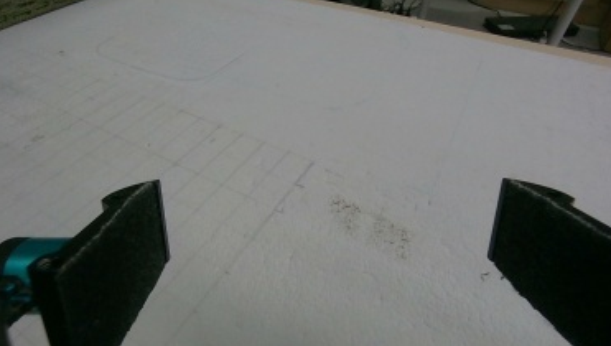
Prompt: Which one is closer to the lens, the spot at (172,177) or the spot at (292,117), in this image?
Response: Looking at the spot at (172,177) and the spot at (292,117), the camera sits closer to the spot at (172,177).

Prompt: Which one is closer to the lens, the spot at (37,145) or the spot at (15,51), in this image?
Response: Looking at the spot at (37,145) and the spot at (15,51), the camera sits closer to the spot at (37,145).

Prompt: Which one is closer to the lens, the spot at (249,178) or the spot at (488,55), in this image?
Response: Looking at the spot at (249,178) and the spot at (488,55), the camera sits closer to the spot at (249,178).

